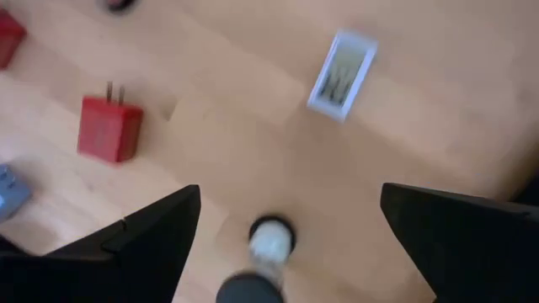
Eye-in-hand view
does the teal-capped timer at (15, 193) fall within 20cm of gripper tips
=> nope
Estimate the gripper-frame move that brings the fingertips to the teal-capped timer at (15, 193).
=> left by 28.3cm, down by 9.0cm, forward by 16.1cm
